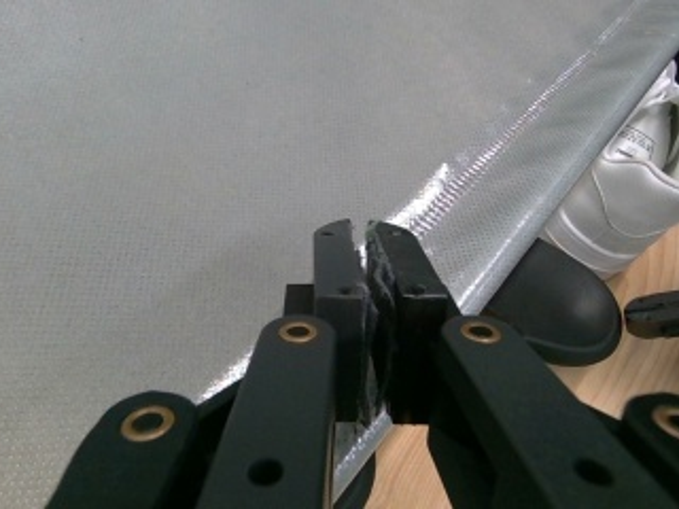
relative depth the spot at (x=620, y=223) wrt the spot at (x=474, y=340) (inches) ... 10
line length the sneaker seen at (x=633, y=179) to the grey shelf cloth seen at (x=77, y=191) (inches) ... 13
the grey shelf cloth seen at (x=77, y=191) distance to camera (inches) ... 5
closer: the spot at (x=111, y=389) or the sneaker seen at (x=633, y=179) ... spot at (x=111, y=389)
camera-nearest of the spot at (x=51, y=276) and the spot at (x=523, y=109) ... spot at (x=51, y=276)
